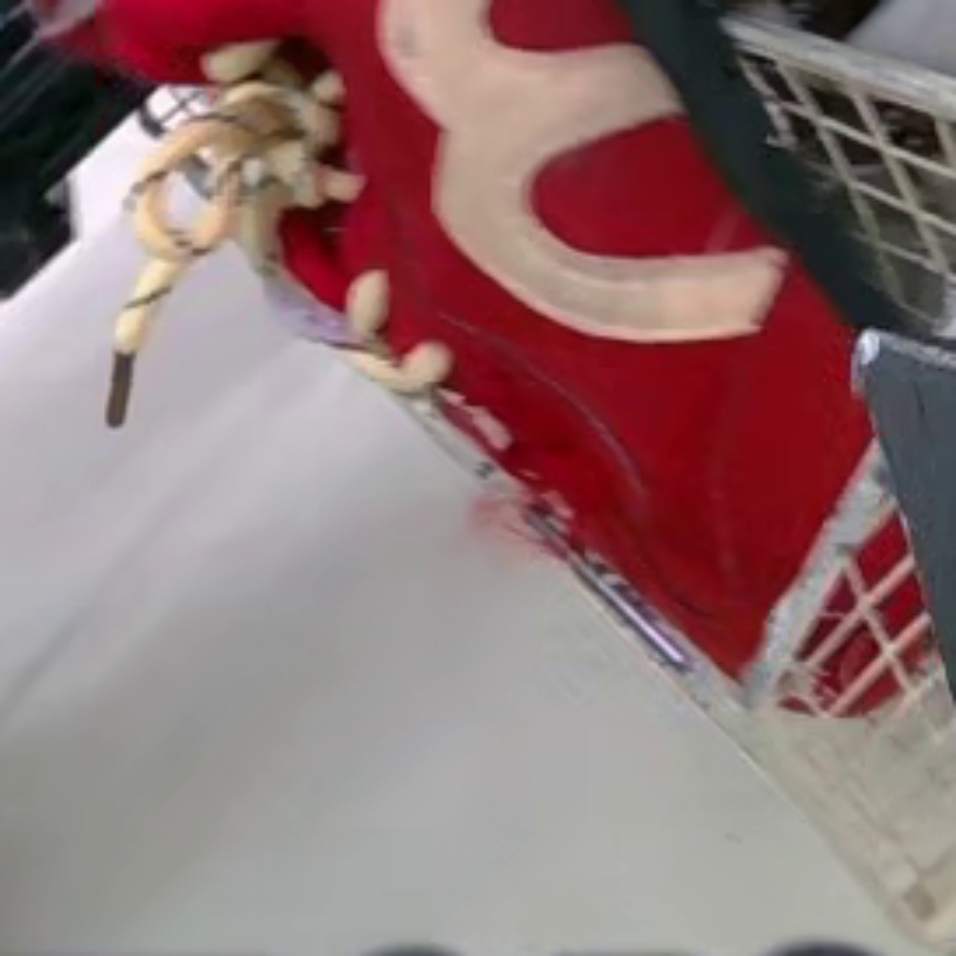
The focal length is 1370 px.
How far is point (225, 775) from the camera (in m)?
0.349
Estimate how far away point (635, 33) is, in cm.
17.6
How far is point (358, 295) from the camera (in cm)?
19.3
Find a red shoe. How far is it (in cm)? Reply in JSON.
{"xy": [579, 246], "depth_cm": 17.7}
